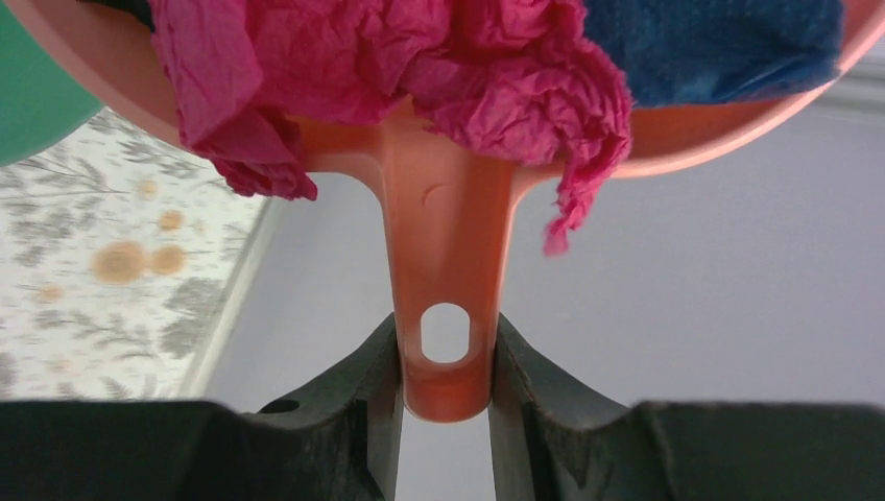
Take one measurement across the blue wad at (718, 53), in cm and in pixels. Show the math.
Physical size ≈ 3.6 cm
Edge pixels: (608, 53), (839, 53)
Apparent size = 839 - 608 = 231 px
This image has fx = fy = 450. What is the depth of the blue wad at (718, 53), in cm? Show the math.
Distance from the camera = focal length * physical size / apparent size = 450 * 3.6 / 231 = 7.0 cm
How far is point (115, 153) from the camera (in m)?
0.360
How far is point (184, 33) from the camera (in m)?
0.066
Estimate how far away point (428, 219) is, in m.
0.091
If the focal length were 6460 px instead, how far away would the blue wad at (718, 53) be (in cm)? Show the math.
Distance from the camera = focal length * physical size / apparent size = 6460 * 3.6 / 231 = 100.7 cm
